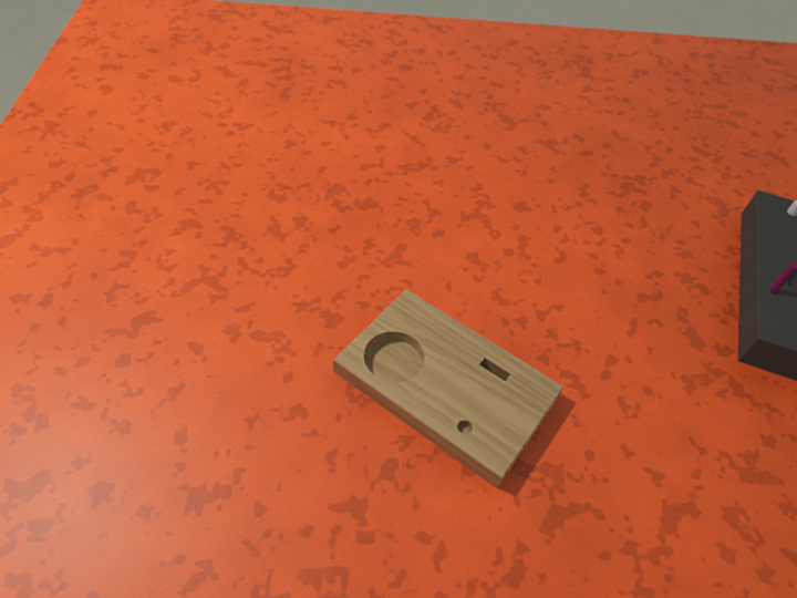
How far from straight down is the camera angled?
About 40°.
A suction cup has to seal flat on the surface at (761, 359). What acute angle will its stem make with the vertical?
About 90°.
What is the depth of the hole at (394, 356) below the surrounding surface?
About 0.3 inches.
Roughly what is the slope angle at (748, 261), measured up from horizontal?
About 90°.
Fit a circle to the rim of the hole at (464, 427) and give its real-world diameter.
About 0.3 inches.
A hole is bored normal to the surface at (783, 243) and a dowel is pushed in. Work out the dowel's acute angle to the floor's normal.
About 0°.
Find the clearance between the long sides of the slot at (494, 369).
About 0.2 inches.
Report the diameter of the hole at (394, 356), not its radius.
About 1.1 inches.
